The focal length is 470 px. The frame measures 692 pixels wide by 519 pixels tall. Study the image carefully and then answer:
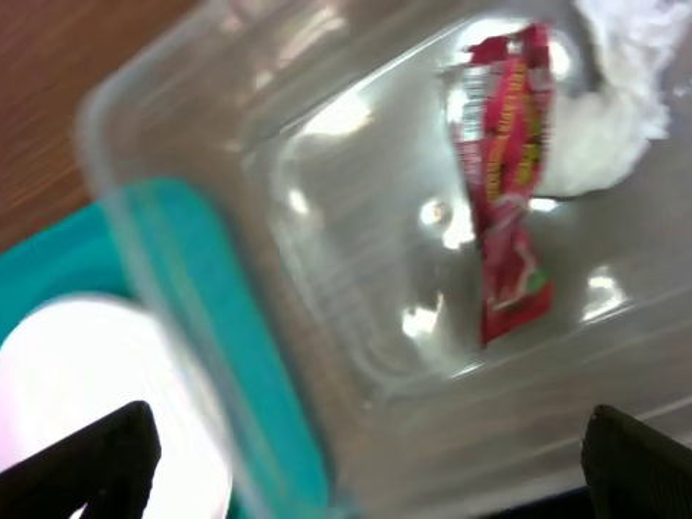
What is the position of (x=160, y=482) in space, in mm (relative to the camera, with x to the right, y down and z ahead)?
(-118, 143, 304)

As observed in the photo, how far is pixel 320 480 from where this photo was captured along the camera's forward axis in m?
0.267

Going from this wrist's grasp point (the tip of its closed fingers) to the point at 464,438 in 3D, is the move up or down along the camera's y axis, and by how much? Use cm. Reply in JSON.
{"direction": "down", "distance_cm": 6.2}

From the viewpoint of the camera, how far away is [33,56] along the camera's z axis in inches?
12.50

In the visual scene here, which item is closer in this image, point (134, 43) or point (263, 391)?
point (263, 391)

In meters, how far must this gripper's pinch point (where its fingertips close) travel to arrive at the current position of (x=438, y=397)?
0.167

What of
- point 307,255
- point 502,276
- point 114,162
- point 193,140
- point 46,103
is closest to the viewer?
point 114,162

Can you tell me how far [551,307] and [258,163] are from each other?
17.2cm

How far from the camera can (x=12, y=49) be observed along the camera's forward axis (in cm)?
32.3

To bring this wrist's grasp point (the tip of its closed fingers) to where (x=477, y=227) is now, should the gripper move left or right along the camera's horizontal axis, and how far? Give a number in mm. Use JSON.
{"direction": "right", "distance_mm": 56}

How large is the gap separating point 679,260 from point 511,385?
0.100m

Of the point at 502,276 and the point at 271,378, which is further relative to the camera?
the point at 271,378

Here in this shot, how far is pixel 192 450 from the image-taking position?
0.960ft

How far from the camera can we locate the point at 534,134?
7.27 inches

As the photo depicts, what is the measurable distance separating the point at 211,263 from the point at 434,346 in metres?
0.132

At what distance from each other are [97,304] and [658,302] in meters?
0.303

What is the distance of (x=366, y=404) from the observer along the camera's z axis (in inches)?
10.36

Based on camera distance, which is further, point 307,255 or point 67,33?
point 67,33

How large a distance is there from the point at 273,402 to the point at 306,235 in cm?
9.6

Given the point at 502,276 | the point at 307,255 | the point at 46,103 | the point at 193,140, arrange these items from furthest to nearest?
the point at 46,103 > the point at 307,255 > the point at 193,140 > the point at 502,276

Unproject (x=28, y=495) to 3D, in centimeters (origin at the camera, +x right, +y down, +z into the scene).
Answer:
(-4.2, 3.1, 6.3)

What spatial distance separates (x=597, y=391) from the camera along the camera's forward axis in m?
0.226

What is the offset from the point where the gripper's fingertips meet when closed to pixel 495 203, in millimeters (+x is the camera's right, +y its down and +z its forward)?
(60, -58, 103)

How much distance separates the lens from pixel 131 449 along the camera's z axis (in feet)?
0.288

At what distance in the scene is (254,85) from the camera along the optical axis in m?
0.240

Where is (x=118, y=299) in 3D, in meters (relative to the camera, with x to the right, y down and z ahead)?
(-0.146, 0.026, 0.308)
